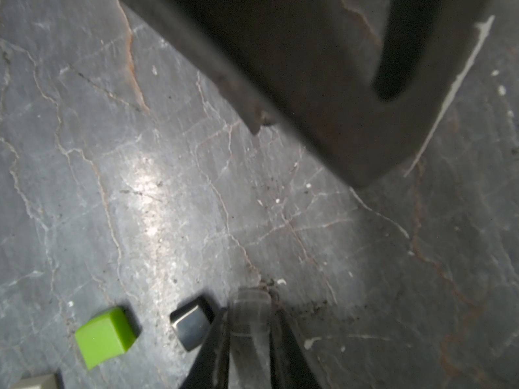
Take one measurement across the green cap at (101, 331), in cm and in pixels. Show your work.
Actual size ≈ 1.8 cm
Edge pixels: (95, 317), (114, 357)
Apparent size = √((114 − 95)² + (357 − 317)²) = 44 px
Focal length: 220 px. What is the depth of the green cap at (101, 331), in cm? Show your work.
Distance = focal length × actual size / apparent size = 220 × 1.8 / 44 = 9.0 cm
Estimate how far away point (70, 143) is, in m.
0.098
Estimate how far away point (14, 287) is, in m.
0.101
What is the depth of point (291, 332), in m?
0.082
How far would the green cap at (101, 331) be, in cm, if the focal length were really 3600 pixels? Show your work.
Distance = focal length × actual size / apparent size = 3600 × 1.8 / 44 = 147.3 cm
